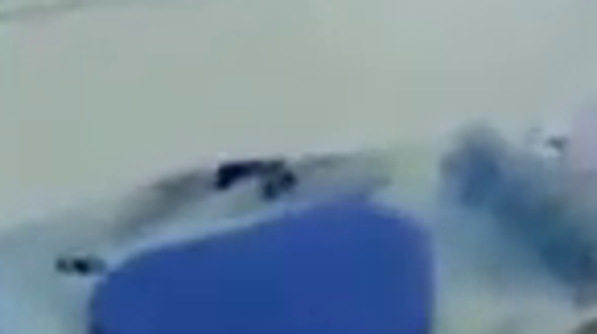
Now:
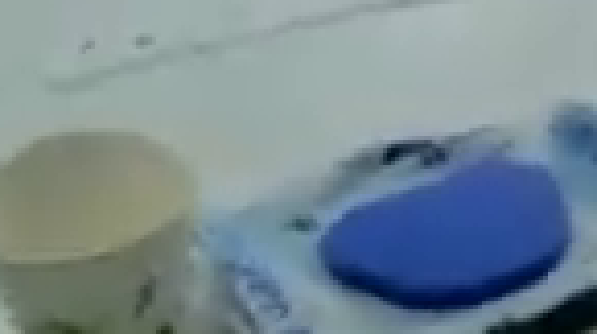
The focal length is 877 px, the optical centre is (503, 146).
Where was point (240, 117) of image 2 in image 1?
[73, 101]
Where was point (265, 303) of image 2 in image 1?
out of view
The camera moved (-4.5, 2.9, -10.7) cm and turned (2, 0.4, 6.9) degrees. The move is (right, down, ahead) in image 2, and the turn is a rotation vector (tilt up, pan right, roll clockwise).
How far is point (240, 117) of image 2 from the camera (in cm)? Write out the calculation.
Match in image 1: (73, 101)
Lens distortion: too large to triangulate
Depth ≈ 43.7 cm
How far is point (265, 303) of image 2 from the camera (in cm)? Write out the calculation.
Match in image 1: out of view, so can't triangulate
Depth ≈ 29.8 cm
